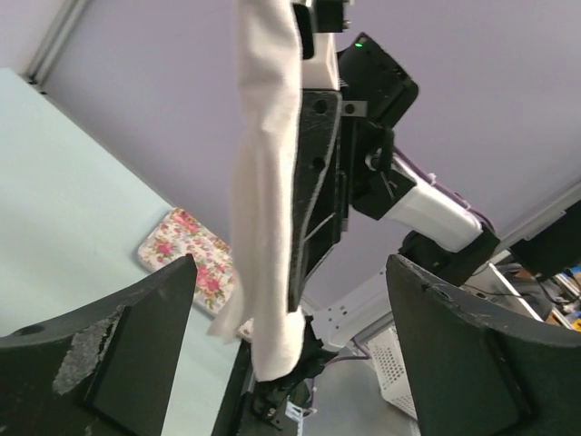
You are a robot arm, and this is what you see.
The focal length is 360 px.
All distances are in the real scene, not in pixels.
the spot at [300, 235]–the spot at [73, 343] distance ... 137 mm
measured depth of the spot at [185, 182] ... 862 mm
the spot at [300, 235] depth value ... 195 mm
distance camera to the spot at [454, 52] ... 708 mm
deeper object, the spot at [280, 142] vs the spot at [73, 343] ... the spot at [280, 142]
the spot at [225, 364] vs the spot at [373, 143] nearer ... the spot at [373, 143]
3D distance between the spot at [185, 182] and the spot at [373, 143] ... 646 mm
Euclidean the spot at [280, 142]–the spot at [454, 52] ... 734 mm
